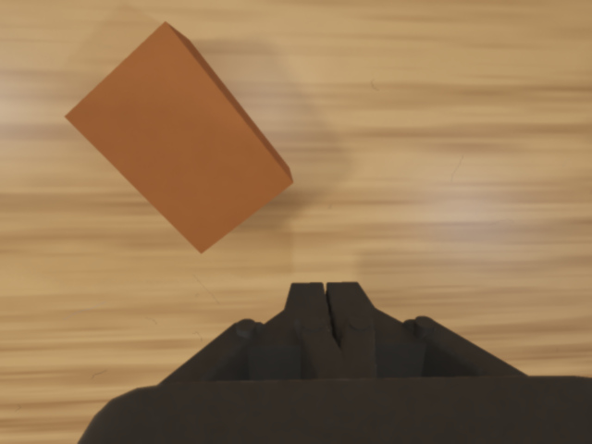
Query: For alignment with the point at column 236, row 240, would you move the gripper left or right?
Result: left
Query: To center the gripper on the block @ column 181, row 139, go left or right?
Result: left
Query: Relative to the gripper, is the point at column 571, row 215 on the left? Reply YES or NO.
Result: NO.
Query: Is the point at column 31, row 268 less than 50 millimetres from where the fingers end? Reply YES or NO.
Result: NO.
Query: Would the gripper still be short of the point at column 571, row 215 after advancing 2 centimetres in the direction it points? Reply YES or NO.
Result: YES.
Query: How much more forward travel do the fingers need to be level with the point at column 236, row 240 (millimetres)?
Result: 24
